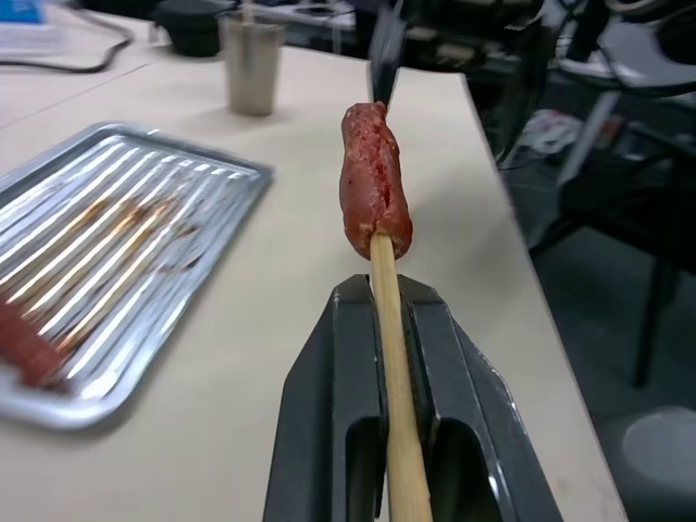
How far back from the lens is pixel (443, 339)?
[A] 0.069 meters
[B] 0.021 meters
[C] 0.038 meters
A

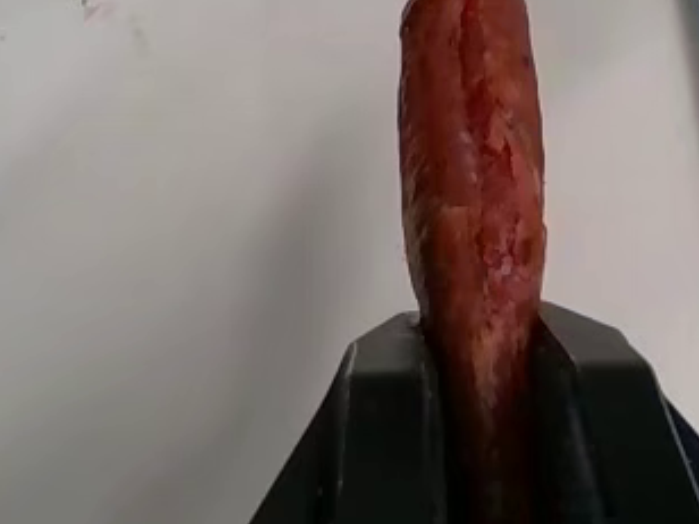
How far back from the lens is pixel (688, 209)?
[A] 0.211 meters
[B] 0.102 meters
A

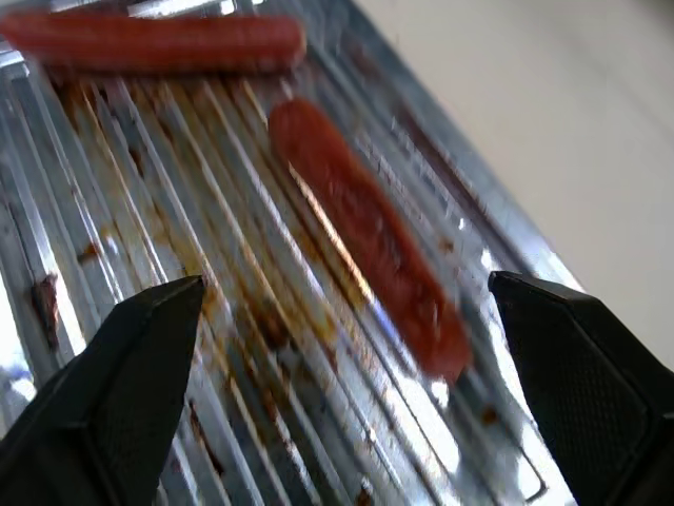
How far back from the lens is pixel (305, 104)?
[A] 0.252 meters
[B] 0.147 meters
B

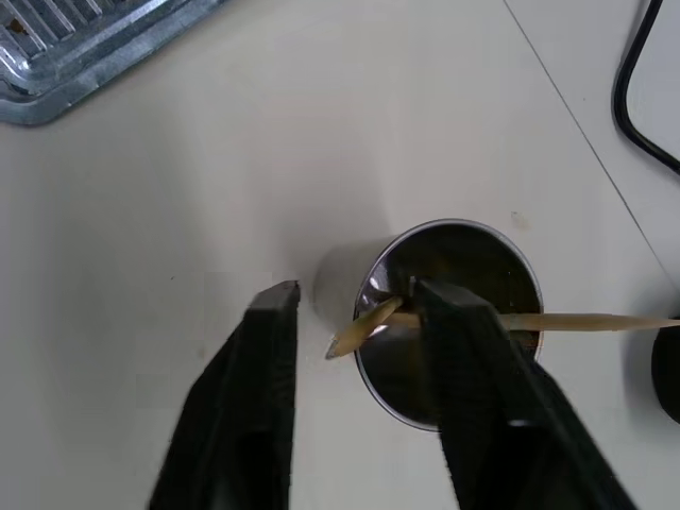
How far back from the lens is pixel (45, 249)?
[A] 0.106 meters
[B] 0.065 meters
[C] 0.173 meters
C

